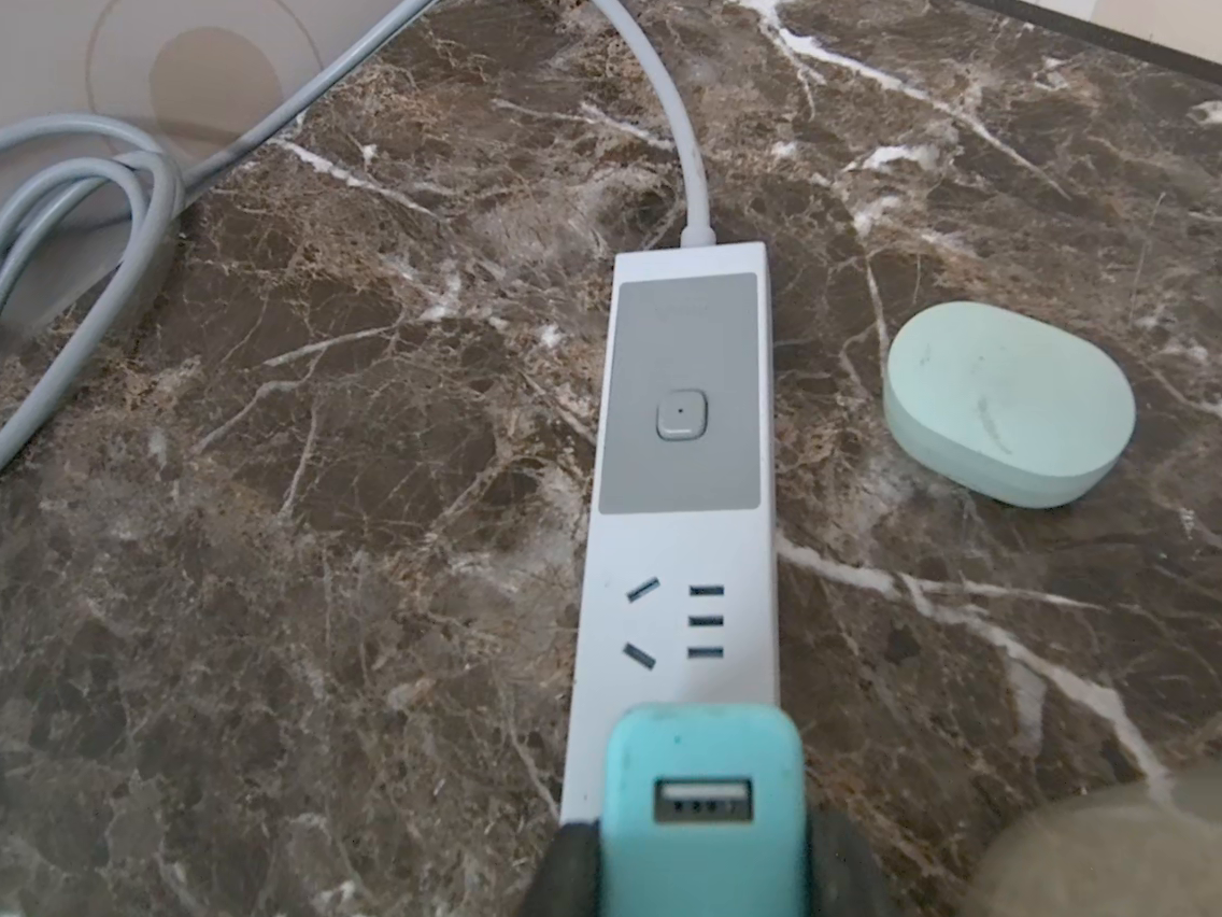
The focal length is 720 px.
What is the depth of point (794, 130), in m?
0.263
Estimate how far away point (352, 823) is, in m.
0.176
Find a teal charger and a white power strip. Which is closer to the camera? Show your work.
Teal charger: at (704, 804), depth ~ 9.1 cm
White power strip: at (676, 597), depth ~ 15.9 cm
Comparison: 9.1 < 15.9
Closer: teal charger
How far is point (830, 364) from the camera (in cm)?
21.7
